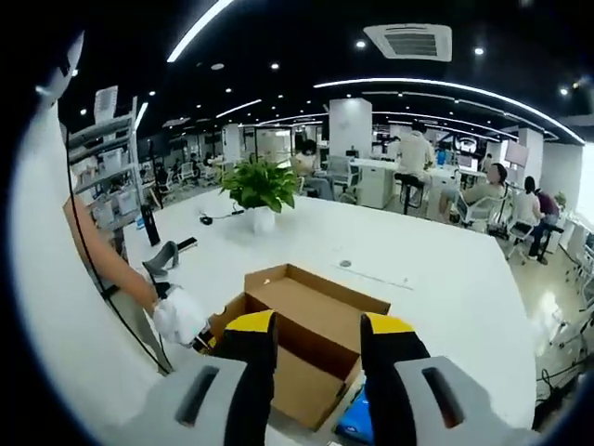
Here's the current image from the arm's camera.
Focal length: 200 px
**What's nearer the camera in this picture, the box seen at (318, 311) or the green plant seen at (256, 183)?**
the box

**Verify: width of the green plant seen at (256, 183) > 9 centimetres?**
yes

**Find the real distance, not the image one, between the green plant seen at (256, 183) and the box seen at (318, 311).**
587 millimetres

